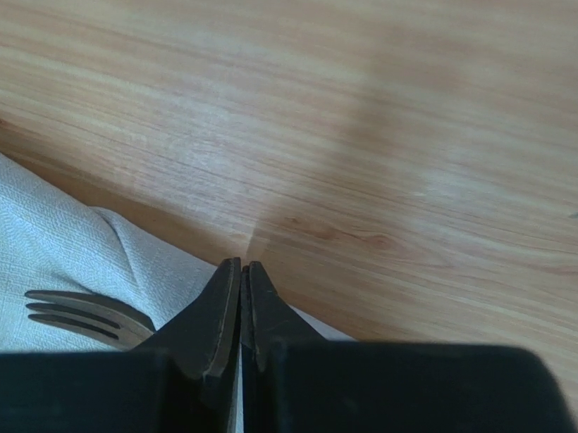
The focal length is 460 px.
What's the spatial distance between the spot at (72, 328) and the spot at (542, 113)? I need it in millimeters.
179 mm
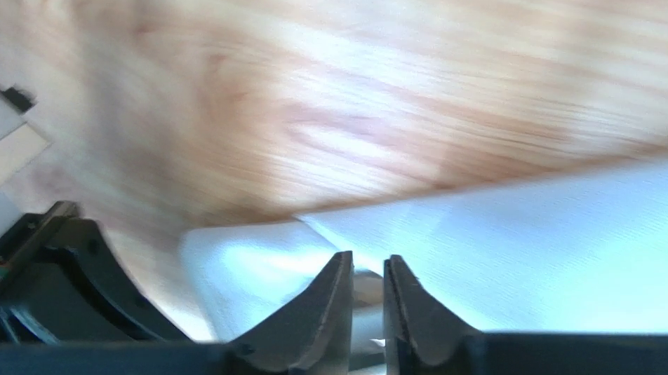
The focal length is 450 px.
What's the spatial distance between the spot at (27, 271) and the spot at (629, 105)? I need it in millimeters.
221 mm
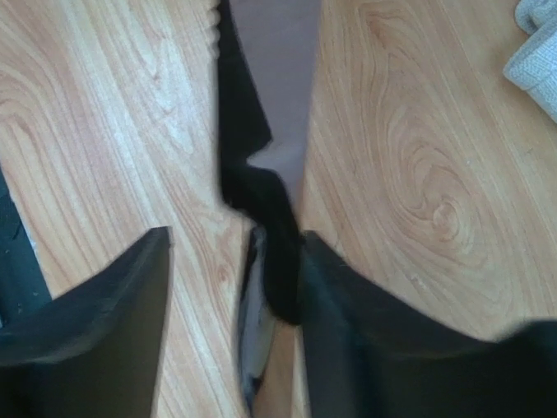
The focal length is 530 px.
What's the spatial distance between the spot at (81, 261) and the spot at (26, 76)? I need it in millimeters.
86 mm
